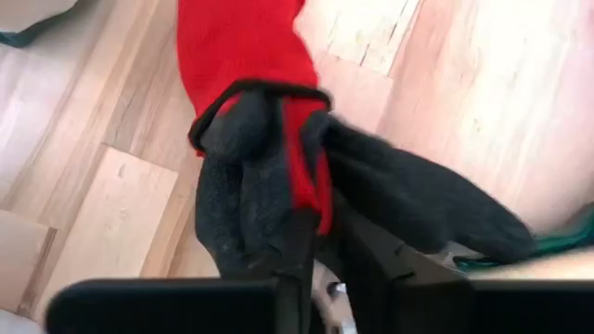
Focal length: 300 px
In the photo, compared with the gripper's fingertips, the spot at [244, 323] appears lower.
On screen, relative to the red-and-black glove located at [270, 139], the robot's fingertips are lower.
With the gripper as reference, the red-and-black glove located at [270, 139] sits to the left.
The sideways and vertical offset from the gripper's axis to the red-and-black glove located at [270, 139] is 0.8 in to the left and 1.1 in up.
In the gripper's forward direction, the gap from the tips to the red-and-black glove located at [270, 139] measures 0.4 in.
